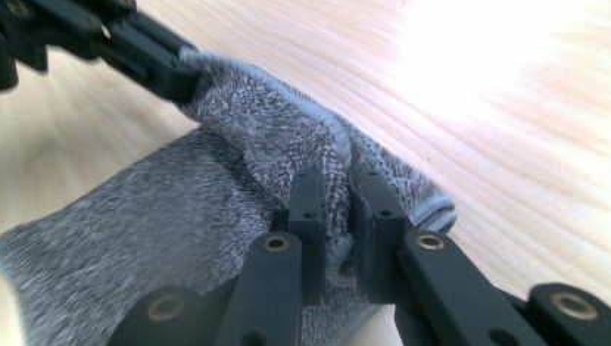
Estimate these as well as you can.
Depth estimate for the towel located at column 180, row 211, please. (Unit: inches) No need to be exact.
7 in
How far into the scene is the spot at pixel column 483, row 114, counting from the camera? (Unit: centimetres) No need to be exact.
18 cm
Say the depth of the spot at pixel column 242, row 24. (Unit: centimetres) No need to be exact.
29 cm
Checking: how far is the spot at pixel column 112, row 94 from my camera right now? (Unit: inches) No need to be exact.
10 in
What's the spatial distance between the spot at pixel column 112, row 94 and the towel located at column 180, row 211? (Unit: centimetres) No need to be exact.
14 cm
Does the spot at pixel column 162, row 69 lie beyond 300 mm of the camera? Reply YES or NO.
NO
